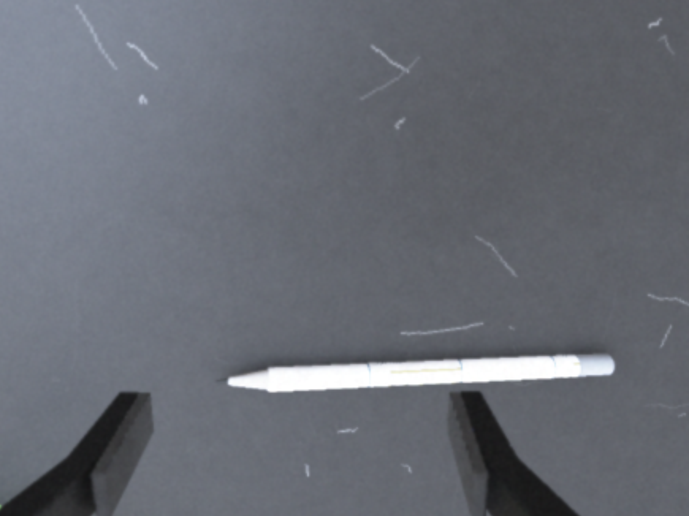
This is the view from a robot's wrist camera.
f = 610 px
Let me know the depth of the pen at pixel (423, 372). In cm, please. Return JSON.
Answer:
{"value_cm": 21.3}
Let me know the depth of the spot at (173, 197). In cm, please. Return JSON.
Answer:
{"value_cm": 17.6}
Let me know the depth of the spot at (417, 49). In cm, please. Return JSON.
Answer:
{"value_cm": 16.8}
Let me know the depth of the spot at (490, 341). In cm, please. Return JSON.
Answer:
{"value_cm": 22.1}
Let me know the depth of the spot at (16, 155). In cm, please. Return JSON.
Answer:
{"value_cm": 16.2}
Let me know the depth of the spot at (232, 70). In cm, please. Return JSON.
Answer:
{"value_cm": 16.2}
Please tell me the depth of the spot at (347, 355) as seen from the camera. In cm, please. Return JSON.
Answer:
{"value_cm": 21.3}
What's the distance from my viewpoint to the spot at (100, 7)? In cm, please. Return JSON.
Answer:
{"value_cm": 14.9}
